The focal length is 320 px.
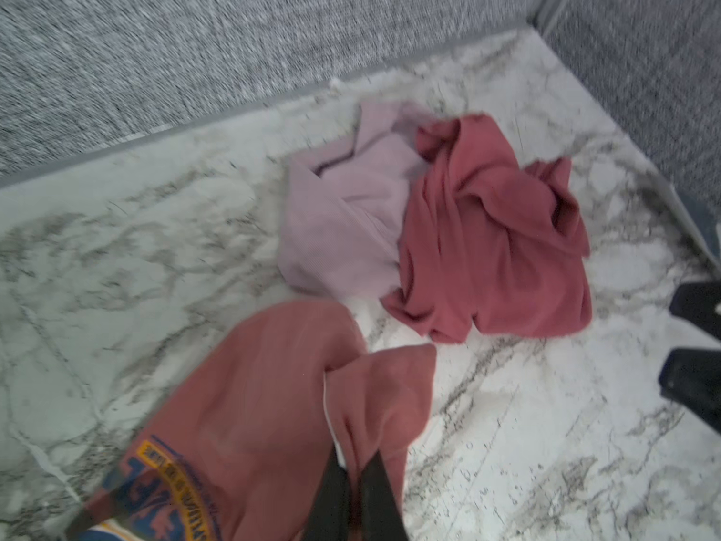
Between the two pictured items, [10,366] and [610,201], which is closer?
[10,366]

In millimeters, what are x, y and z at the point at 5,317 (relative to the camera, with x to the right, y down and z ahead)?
(-332, 41, 287)

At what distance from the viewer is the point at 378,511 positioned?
0.217 ft

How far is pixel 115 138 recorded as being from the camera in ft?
1.273

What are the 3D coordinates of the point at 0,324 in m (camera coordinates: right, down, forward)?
(-0.334, 0.046, 0.284)

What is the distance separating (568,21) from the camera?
1.606 feet

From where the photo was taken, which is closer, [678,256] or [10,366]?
[10,366]

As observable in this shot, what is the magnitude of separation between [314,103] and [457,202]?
24.2 cm

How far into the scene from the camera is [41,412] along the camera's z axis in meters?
0.263

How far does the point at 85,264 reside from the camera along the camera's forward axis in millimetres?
313

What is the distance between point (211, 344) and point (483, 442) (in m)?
0.268

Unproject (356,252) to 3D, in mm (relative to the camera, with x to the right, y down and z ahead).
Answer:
(-4, -16, 303)

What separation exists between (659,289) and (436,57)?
0.402m

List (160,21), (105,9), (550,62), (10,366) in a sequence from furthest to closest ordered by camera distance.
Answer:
(550,62) > (160,21) > (105,9) > (10,366)

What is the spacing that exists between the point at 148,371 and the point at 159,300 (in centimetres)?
6.3

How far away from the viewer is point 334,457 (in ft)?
0.275

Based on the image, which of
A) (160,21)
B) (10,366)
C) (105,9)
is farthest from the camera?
(160,21)

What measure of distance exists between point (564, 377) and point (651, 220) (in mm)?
237

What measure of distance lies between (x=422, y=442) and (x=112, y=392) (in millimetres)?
280

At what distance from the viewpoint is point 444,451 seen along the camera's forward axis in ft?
0.949

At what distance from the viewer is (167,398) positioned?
27.7cm

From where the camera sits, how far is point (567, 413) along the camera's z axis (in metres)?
0.313

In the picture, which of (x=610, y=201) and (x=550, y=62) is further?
(x=550, y=62)
